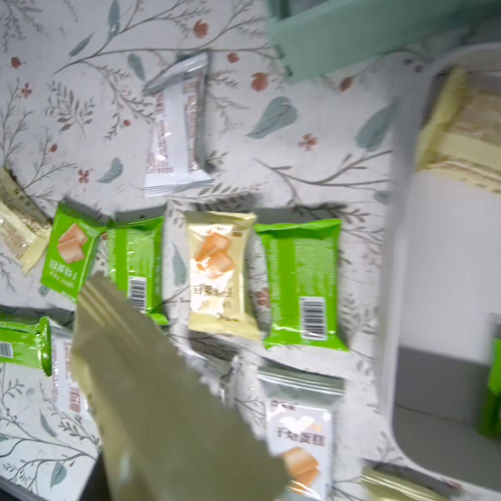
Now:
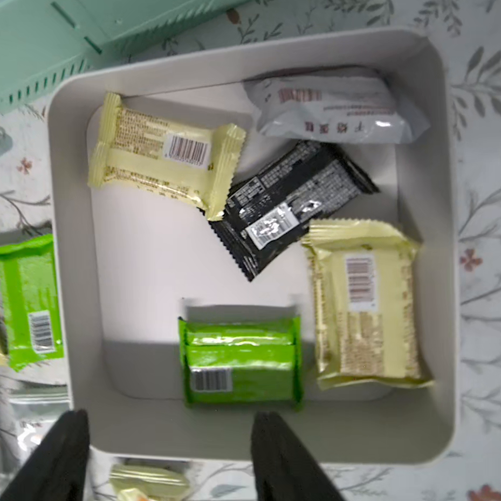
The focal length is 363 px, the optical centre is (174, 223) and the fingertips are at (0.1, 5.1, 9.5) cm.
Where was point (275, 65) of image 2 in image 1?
out of view
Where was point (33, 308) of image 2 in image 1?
[306, 292]
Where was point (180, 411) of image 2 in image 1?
[472, 438]
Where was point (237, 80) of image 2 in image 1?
out of view
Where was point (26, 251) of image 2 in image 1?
[301, 231]
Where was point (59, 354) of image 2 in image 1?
[327, 344]
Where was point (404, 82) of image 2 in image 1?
out of view
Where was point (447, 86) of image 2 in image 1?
out of view
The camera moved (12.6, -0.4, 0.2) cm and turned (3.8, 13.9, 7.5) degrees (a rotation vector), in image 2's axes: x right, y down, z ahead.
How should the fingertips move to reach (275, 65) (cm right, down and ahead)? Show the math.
In image 1: out of view, so can't triangulate
Depth ≈ 19.5 cm
Right of the camera ≈ 5.5 cm
Down from the camera ≈ -7.9 cm
Offset = (right, down, depth) − fingertips = (5.5, -7.9, 19.5) − (0.1, 5.1, 9.5) = (5.4, -13.0, 10.0) cm
Would the fingertips close on that exact spot? no
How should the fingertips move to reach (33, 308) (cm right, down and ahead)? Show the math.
In image 1: (306, 292)
Lens distortion: small
With the camera's turn undone = (306, 292) rotated by (-3.8, -13.9, -7.5) degrees = (223, 301)
Parallax in x = 223 − 33 = 190 px
Pixels from centre = 223 − 174 = 49 px
Depth = (focal length × move right − pixels from centre × move ahead) ÷ parallax = (363 × 12.6 − 49 × 0.2) ÷ 190 = (4573.8 − 9.8) ÷ 190 = 4564 ÷ 190 = 24.0 cm
Right of the camera ≈ -9.3 cm
Down from the camera ≈ 5.3 cm
Offset = (right, down, depth) − fingertips = (-9.3, 5.3, 24.0) − (0.1, 5.1, 9.5) = (-9.4, 0.2, 14.5) cm
Would the fingertips close on that exact spot? no
